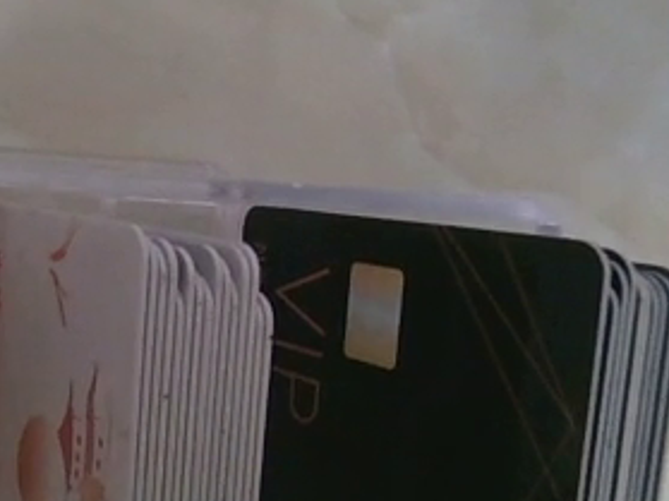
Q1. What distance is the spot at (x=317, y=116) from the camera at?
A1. Maybe 0.159 m.

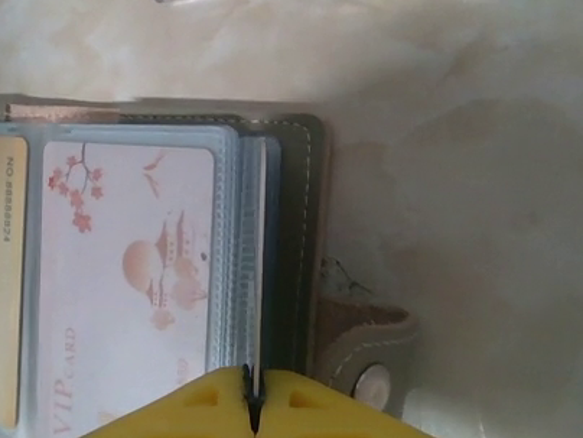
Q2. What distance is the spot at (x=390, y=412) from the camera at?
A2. Maybe 0.124 m.

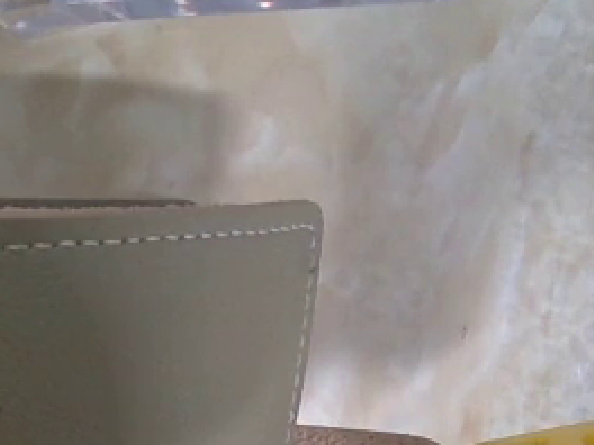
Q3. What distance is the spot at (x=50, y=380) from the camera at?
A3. Maybe 0.089 m.

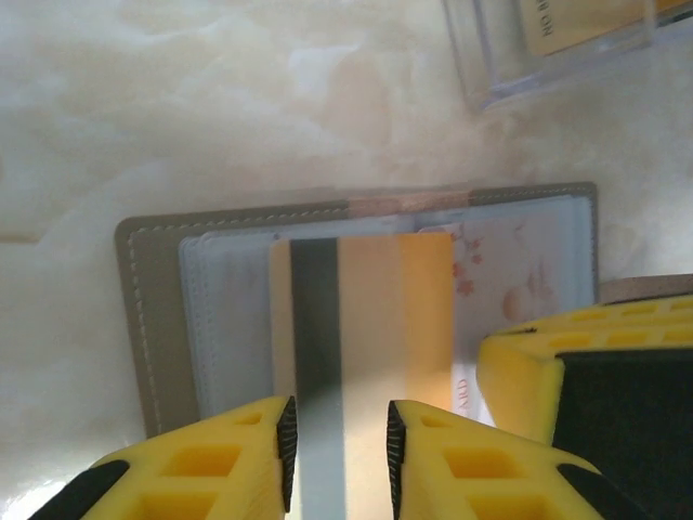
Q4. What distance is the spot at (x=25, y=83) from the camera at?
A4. Maybe 0.091 m.

